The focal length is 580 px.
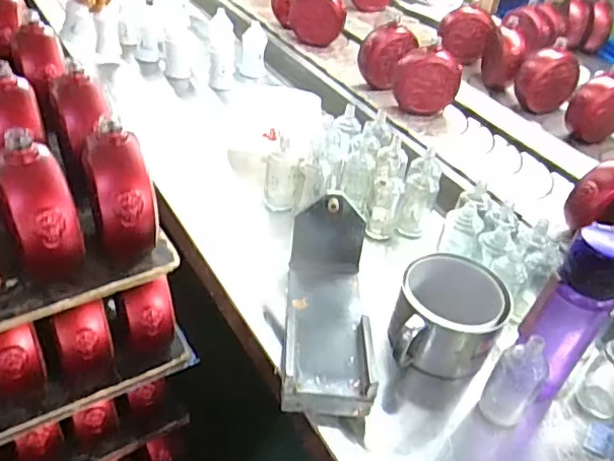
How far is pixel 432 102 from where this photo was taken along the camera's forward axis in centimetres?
120.6

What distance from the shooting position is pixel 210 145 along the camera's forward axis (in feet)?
3.742

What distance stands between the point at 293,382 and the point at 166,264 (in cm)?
19.4

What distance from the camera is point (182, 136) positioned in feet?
3.854

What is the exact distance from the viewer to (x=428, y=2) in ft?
6.415

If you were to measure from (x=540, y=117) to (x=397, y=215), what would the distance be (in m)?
0.599

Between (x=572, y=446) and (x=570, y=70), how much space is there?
862mm

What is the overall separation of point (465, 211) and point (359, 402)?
366 mm

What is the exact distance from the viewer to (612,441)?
0.667m

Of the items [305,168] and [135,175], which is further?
[305,168]

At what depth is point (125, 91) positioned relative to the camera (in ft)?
4.262

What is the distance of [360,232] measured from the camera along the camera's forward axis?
80.7 cm

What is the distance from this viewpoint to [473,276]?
2.471ft

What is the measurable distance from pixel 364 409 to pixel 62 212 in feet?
1.235

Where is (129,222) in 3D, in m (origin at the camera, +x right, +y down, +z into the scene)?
(-0.177, -0.008, 0.577)

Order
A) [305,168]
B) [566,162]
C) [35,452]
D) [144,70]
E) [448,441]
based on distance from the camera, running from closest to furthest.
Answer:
1. [448,441]
2. [35,452]
3. [305,168]
4. [566,162]
5. [144,70]

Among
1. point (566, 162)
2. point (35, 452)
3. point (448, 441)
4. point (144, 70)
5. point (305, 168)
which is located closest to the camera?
point (448, 441)

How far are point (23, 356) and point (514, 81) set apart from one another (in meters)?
1.182

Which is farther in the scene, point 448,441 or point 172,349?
point 172,349

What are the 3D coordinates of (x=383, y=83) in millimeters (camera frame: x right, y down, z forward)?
(170, -328, 1293)

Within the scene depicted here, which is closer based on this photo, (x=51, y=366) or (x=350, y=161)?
(x=51, y=366)

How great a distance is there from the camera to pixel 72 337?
65.4 cm

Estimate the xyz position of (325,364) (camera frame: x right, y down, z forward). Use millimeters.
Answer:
(21, 155, 669)
